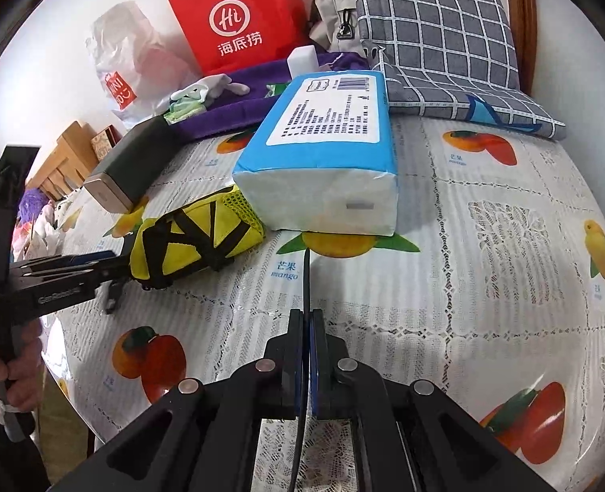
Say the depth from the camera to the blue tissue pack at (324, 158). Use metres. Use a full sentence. The blue tissue pack at (324, 158) is at a depth of 0.117 metres.
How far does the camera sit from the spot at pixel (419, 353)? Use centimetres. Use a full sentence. Looking through the camera, the spot at pixel (419, 353) is about 10.7 centimetres away.
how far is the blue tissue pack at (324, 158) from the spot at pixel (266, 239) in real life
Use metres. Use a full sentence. The spot at pixel (266, 239) and the blue tissue pack at (324, 158) sit about 0.073 metres from each other.
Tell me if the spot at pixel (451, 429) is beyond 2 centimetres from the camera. yes
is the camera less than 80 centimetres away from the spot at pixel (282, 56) yes
